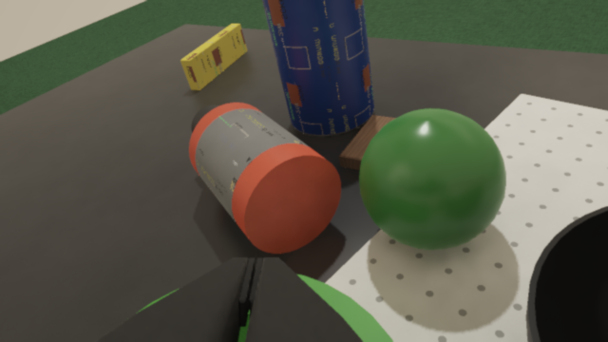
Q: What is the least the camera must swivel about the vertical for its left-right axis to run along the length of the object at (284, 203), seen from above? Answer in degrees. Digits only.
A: 58
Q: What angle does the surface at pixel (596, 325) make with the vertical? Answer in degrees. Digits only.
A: 47
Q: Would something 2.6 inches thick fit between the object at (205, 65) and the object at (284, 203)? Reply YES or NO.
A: YES
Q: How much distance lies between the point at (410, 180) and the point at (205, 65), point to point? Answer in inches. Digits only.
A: 12.3
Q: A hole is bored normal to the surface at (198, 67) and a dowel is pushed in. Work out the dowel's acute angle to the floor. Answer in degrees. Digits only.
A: 1
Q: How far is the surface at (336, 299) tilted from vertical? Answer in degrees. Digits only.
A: 90
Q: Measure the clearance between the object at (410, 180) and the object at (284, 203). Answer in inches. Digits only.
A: 0.5
